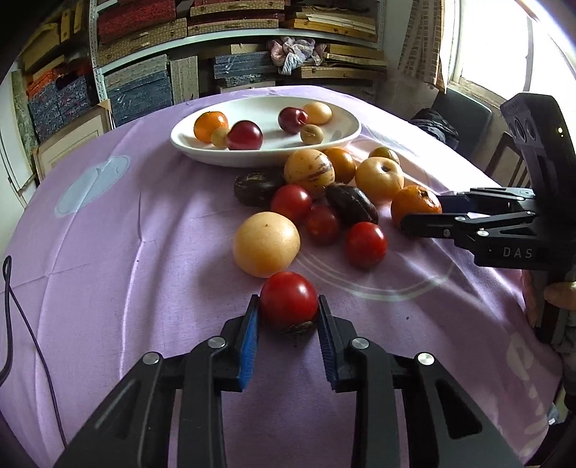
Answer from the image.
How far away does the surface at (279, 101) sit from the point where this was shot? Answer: 34.1 centimetres.
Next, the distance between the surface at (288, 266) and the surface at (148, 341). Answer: 10.5 centimetres.
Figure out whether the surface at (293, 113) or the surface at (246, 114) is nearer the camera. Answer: The surface at (293, 113).
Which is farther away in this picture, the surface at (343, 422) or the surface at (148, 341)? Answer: The surface at (148, 341).
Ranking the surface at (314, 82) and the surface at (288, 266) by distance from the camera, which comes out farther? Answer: The surface at (314, 82).
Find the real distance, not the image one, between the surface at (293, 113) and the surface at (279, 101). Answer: 13.0 centimetres.
